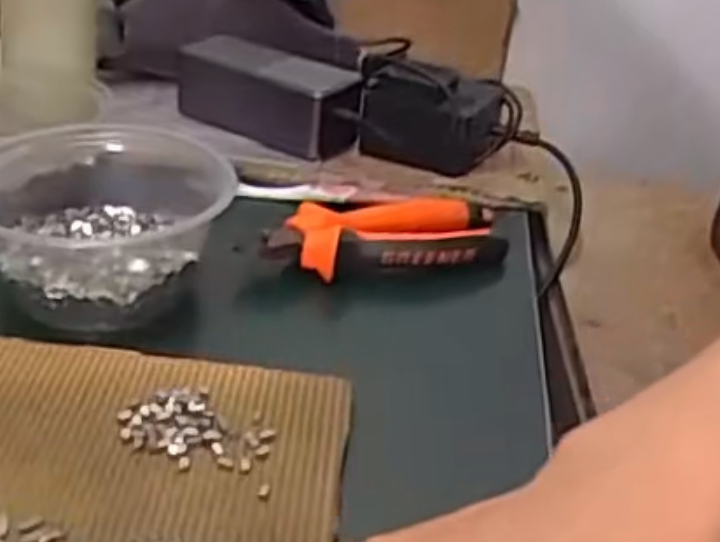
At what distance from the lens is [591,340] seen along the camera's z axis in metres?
0.558

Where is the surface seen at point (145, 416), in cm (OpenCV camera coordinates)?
(-8.9, 6.0, 41.4)

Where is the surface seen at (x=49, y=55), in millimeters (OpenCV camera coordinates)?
(-207, -144, 652)

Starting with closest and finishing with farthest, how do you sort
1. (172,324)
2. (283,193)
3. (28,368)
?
(28,368)
(172,324)
(283,193)

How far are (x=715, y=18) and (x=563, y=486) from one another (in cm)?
61.5

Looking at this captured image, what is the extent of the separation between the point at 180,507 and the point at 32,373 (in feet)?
0.358

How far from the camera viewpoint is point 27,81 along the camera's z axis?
0.654 m

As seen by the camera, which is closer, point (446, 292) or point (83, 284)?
point (83, 284)

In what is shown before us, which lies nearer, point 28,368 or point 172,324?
point 28,368

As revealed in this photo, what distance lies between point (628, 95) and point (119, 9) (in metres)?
0.412

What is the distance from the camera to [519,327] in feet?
1.956

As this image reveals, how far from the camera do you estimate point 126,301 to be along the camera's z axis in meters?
0.474

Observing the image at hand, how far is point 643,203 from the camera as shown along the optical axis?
0.697 meters

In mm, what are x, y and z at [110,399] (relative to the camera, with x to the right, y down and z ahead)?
(-107, 55, 427)

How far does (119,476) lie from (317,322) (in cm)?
19.2

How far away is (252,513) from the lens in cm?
37.7

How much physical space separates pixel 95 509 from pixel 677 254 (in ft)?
1.364

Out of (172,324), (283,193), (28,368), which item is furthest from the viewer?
(283,193)

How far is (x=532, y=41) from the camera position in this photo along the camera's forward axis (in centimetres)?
79.4

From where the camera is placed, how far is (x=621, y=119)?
81.2cm

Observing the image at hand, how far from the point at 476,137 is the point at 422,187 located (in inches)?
1.91

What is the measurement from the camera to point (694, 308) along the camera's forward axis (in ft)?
1.960

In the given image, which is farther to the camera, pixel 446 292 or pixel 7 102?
pixel 7 102
